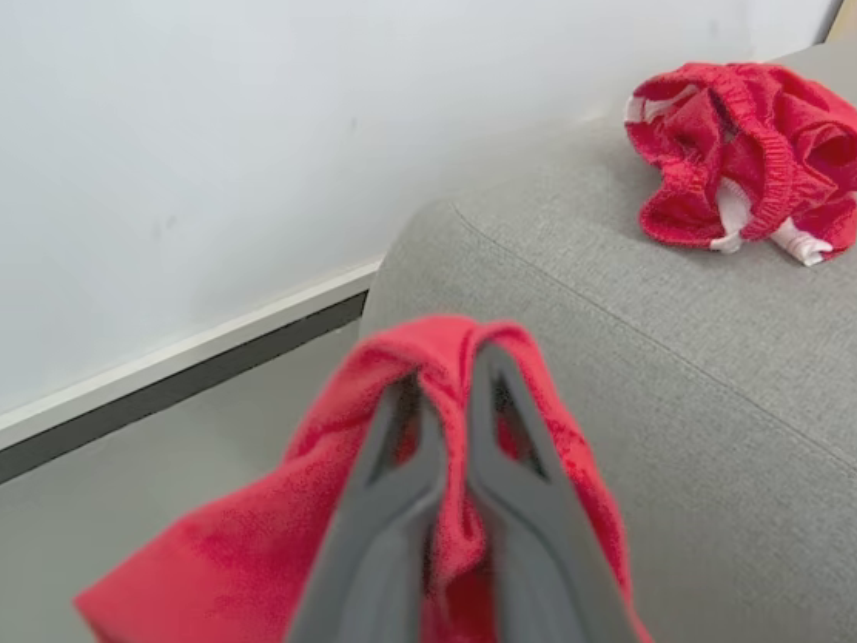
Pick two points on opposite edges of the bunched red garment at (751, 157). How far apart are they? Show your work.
Actual size: about 11.1 cm
Opposite edges: (740, 248), (764, 64)
Size in the image = sqrt((764 - 740)^2 + (248 - 64)^2) = 186 px
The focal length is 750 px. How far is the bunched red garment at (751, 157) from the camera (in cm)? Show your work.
Depth = focal length * actual size / size in the image = 750 * 11.1 / 186 = 44.8 cm
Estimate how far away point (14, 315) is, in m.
0.576
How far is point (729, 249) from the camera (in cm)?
45.9
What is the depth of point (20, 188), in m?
0.529
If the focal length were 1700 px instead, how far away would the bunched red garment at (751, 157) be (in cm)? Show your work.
Depth = focal length * actual size / size in the image = 1700 * 11.1 / 186 = 101.5 cm
